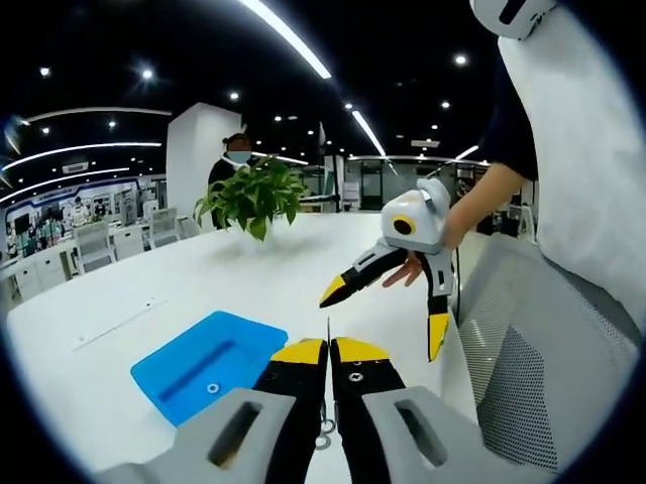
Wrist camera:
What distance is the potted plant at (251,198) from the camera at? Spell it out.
Fifty-seven centimetres
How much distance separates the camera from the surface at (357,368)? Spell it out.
Seven centimetres
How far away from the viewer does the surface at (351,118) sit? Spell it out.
Four hundred twelve centimetres
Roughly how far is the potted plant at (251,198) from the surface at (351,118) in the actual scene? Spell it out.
Four hundred forty-eight centimetres
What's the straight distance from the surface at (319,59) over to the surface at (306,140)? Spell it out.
Three hundred twenty-two centimetres
